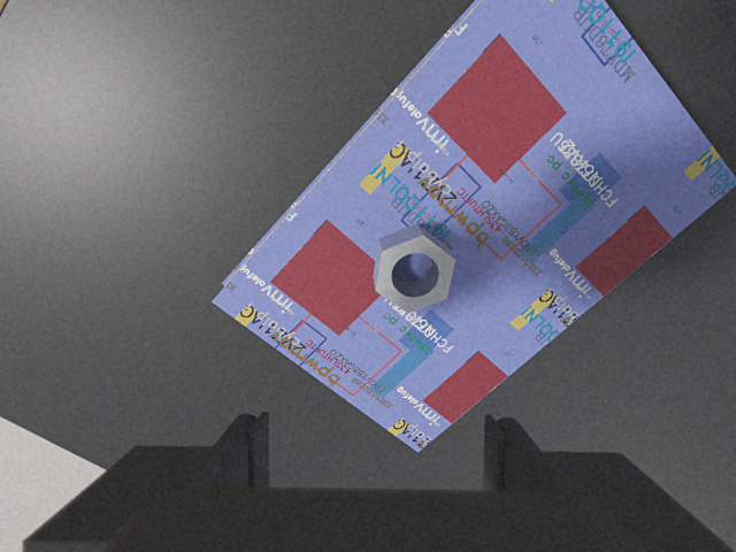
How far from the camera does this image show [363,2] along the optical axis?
0.678 ft

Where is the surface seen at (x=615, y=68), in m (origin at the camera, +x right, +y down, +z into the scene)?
(0.101, -0.085, 0.201)

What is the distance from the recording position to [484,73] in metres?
0.199

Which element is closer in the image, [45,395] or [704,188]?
[704,188]

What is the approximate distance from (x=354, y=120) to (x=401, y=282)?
3.04 inches

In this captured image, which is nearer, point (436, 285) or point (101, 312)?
point (436, 285)

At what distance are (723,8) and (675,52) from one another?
0.025m

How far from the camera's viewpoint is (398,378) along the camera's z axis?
254 mm

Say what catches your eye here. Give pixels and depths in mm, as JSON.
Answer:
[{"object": "book", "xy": [501, 184], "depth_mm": 217}, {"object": "nut", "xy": [419, 288], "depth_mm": 225}]

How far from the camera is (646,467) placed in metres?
0.318

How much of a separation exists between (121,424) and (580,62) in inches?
11.67

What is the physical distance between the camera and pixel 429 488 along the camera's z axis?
12.38 inches

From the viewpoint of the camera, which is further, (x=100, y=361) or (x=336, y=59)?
(x=100, y=361)

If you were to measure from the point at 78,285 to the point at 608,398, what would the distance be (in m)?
0.301

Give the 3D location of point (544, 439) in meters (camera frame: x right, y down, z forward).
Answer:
(0.109, 0.101, 0.304)

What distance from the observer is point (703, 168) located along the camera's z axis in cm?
21.9

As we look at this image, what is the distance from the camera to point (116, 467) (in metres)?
0.094

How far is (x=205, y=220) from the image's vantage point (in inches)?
9.41
